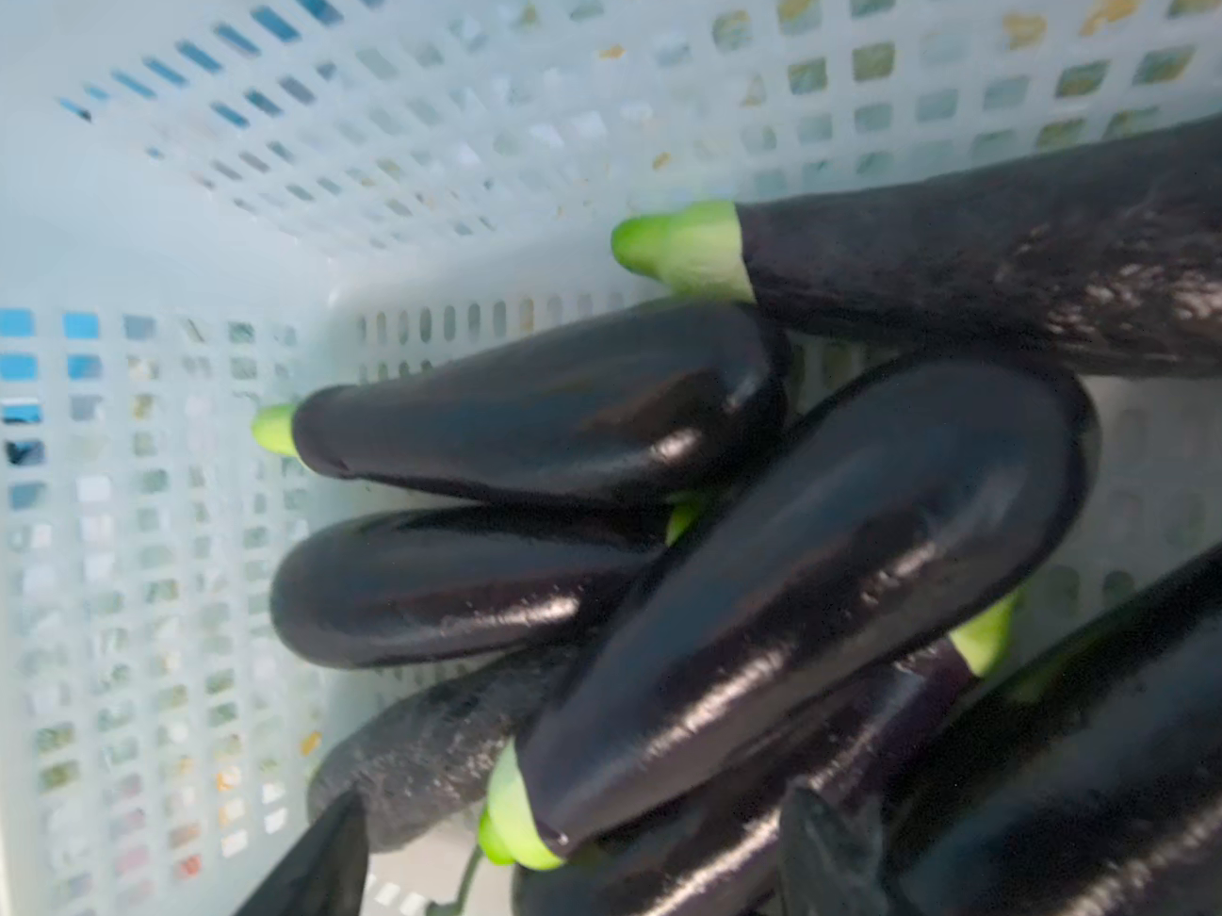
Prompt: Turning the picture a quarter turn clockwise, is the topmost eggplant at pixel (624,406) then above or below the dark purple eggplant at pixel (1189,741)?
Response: above

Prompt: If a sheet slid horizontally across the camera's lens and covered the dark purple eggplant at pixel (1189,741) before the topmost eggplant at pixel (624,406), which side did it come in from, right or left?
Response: right

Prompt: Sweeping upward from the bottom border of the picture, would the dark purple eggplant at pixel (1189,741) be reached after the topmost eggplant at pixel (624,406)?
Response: no

